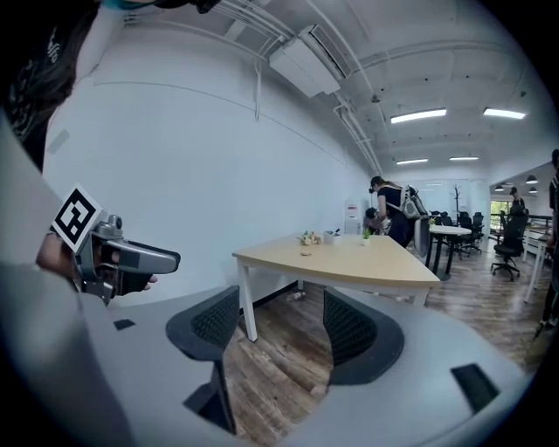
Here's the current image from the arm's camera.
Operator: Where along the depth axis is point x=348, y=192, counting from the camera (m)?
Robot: The camera is 3.105 meters from point x=348, y=192.
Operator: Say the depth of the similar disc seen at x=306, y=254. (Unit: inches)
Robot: It's 28.1 inches away.
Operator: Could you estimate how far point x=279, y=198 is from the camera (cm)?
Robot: Around 148.9 centimeters.
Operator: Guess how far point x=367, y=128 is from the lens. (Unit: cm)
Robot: Its depth is about 324.6 centimeters.
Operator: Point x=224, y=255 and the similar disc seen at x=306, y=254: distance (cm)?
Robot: Straight line: 72.8 centimeters.
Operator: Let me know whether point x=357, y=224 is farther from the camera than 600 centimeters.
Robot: no
